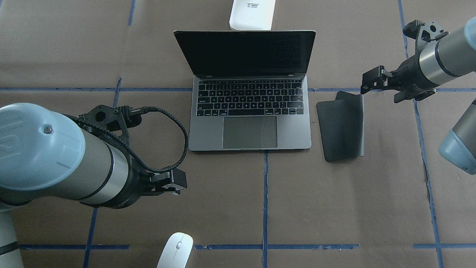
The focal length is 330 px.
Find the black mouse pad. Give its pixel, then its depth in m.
(341, 118), 0.862 m
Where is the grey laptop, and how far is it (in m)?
(249, 91), 0.890 m
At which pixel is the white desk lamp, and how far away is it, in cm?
(252, 8), 96.6 cm
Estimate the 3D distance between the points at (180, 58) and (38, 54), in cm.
39.8
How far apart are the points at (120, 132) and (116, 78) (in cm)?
15.8
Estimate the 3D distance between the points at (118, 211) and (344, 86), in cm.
64.9
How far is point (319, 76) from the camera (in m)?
0.92
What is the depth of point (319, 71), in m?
0.92
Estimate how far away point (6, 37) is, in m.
0.94
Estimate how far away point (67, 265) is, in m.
0.74
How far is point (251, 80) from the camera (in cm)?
89.5
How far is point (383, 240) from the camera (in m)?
0.76
